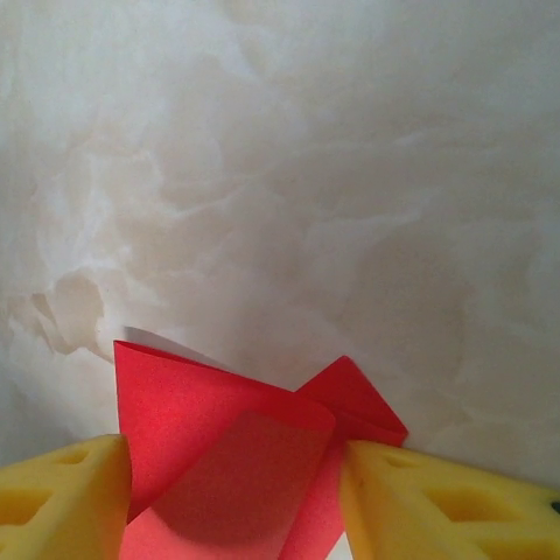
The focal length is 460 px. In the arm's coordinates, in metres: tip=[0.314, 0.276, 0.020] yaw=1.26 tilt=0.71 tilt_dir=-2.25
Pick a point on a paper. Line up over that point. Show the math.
Paper: at (236, 455)
Where the gripper would land: (268, 441)
Error right in the image ≈ -0.008 m
Error up in the image ≈ -0.007 m
Image right, in the arm's axes = (cos(yaw), sin(yaw)) = (cos(1.26), sin(1.26)) = (0.306, 0.952)
Image up, in the arm's axes = (-sin(yaw), cos(yaw)) = (-0.952, 0.306)
Move = error right × image right + error up × image up = -0.008 × (0.306, 0.952) + (-0.007) × (-0.952, 0.306) = (0.004, -0.010) m
New position = tip + move = (0.314, 0.276) + (0.004, -0.010) = (0.318, 0.266) m
Length of the move = √(0.004² + (-0.010)²) = 0.011 m
Lined up to begin with (within 0.02 m)? 0.011 < 0.02, so yes
